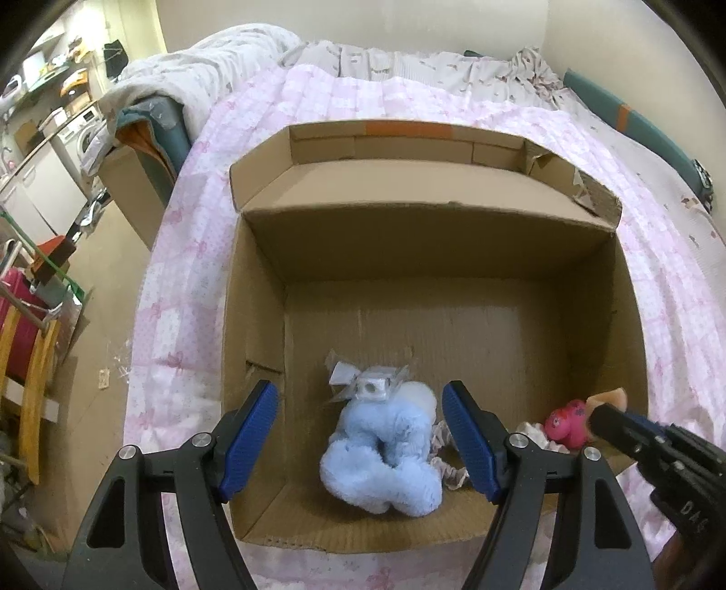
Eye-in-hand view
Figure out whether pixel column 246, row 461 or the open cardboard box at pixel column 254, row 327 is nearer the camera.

The closer one is pixel column 246, row 461.

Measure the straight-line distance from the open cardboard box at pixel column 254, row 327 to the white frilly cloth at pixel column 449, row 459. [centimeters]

17.2 cm

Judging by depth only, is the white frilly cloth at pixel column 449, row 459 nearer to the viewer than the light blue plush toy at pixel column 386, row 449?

No

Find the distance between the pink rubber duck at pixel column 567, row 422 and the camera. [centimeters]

Maybe 17.3 cm.

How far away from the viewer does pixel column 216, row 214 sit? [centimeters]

Approximately 30.3 cm.

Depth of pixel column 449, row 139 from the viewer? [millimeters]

About 267 mm.

